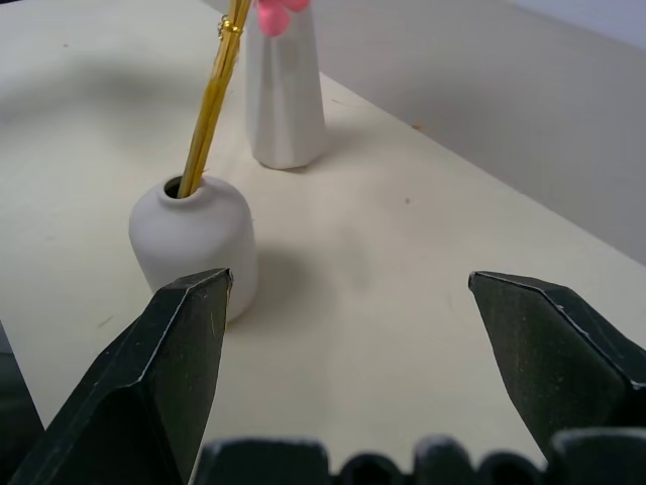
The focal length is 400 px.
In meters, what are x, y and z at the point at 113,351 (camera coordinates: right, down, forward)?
(-0.032, 0.017, 0.062)

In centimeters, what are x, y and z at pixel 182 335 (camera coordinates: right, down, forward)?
(-2.4, 1.6, 6.9)

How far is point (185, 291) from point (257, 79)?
27.8 centimetres

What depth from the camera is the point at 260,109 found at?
0.331 m

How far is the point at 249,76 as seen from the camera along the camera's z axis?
0.322 meters

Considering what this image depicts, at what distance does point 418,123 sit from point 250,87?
0.621 feet

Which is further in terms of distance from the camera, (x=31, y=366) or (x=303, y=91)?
(x=303, y=91)

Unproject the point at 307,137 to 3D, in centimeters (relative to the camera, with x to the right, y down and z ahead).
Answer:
(-1.0, -9.2, 35.2)

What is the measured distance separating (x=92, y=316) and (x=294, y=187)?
188 millimetres

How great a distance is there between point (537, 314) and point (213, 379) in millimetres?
67

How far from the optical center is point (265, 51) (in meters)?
0.294

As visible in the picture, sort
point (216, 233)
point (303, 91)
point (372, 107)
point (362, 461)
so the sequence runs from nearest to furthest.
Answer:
point (362, 461), point (216, 233), point (303, 91), point (372, 107)

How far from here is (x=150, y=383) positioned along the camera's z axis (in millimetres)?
58

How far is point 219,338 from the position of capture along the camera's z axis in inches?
3.71

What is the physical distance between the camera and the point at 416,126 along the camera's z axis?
1.379 ft

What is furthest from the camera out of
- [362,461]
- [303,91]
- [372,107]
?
[372,107]

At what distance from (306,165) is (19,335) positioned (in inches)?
10.08

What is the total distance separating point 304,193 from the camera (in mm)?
352

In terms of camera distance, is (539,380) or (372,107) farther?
(372,107)

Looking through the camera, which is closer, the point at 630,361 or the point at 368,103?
the point at 630,361

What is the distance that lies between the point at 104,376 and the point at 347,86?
46.1 cm

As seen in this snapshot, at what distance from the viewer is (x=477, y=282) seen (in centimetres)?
9.9

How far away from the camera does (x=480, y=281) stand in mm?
97
